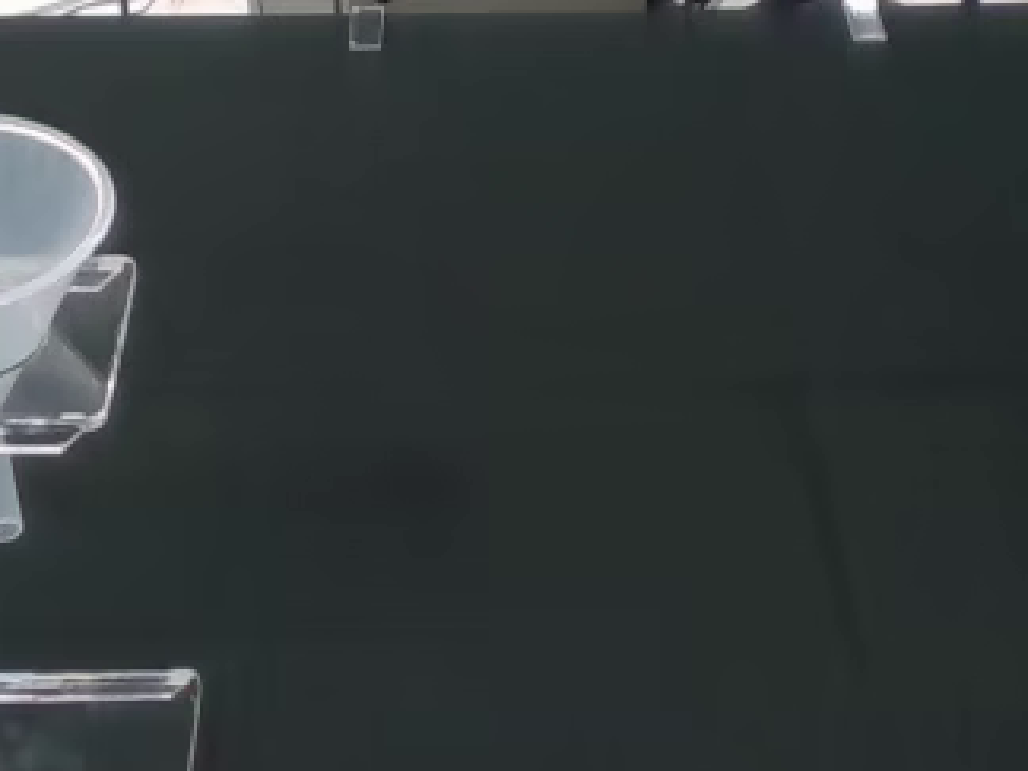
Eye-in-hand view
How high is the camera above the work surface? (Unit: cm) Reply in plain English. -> It's 49.8 centimetres up.
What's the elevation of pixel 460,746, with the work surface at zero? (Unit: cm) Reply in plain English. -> Its height is 0.0 centimetres.
